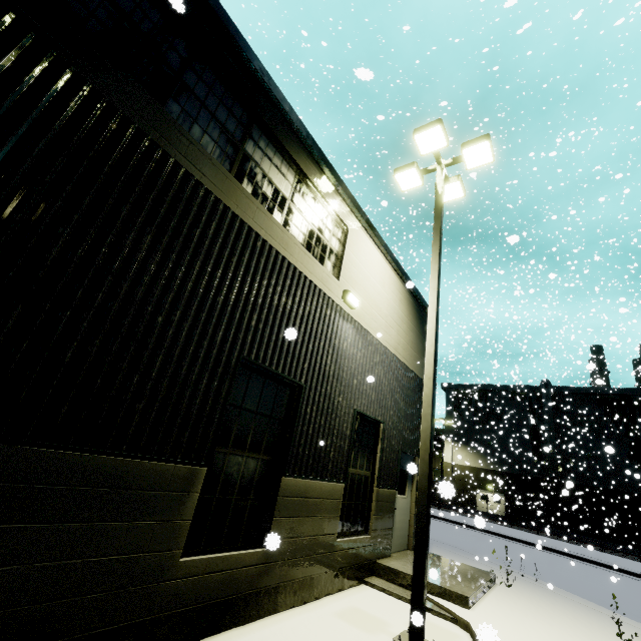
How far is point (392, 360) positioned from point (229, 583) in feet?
20.7

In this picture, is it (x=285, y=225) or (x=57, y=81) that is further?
(x=285, y=225)

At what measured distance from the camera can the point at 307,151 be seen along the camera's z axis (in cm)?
657

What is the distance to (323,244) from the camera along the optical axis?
7.00 meters

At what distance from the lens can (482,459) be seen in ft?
136

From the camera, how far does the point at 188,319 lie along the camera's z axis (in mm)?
4082

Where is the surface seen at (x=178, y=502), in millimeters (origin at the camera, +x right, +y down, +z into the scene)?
(-1670, 2142, 3777)

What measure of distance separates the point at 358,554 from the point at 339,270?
6123mm

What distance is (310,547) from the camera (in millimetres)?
5609

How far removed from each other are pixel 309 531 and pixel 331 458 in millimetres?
1267

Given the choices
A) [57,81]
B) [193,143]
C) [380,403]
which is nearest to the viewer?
[57,81]

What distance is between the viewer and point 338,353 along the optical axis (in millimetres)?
6848

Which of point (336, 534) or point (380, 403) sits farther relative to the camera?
point (380, 403)

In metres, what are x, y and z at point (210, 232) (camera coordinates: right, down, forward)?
(-1.53, -1.22, 4.47)

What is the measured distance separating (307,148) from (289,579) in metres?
7.79

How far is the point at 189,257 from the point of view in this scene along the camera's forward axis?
13.7 ft

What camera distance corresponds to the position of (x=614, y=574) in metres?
15.2

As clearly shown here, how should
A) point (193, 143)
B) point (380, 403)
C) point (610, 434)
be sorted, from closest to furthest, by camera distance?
point (193, 143), point (380, 403), point (610, 434)

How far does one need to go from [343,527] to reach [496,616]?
10.5ft

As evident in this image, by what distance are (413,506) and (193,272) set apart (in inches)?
365

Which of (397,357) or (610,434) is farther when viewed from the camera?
(610,434)

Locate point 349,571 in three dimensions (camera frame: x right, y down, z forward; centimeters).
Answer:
(58, 508, 648)

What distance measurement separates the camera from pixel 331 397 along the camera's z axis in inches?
256
